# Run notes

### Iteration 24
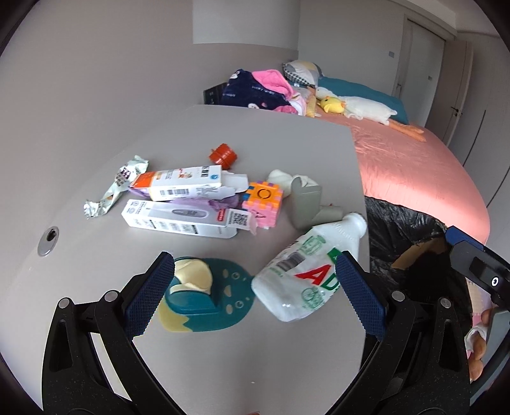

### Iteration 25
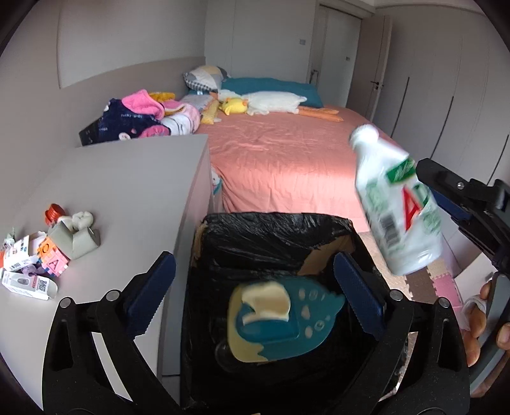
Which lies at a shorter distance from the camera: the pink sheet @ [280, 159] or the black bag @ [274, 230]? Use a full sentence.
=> Comparing how far the pink sheet @ [280, 159] and the black bag @ [274, 230] are from the camera, the nearer is the black bag.
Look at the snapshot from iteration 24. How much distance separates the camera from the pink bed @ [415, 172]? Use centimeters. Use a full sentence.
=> The distance from the camera to the pink bed @ [415, 172] comes out to 87.5 centimetres.
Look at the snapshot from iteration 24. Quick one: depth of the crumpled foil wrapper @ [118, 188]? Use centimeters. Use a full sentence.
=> The scene depth at the crumpled foil wrapper @ [118, 188] is 24.4 centimetres.
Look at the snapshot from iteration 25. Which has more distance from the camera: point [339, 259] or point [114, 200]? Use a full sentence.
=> Between point [114, 200] and point [339, 259], the greater distance from the camera belongs to point [114, 200].
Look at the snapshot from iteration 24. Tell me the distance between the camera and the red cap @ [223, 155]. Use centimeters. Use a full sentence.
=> The scene depth at the red cap @ [223, 155] is 28.9 centimetres.
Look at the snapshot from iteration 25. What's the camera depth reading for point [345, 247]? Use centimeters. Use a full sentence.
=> Point [345, 247] sits 40.2 centimetres from the camera.
